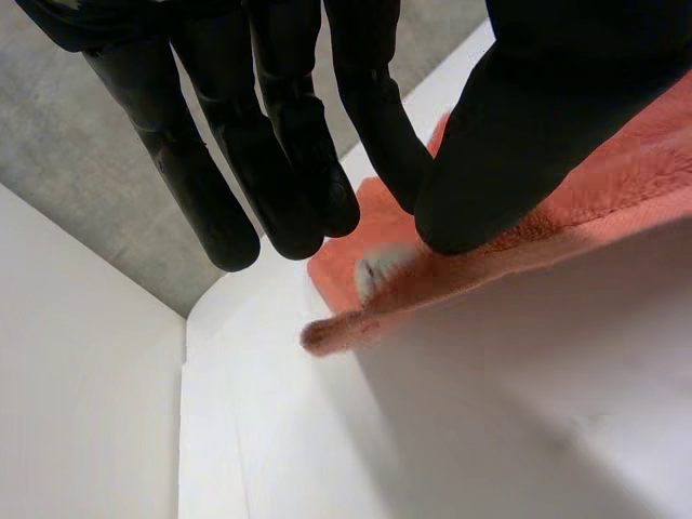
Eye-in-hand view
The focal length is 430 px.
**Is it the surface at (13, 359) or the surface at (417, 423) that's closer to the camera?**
surface at (417, 423)

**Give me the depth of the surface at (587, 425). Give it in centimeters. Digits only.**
19.2

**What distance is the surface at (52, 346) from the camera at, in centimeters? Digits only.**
39.4

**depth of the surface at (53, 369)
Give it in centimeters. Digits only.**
37.3

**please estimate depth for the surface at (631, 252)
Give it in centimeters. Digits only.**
23.7

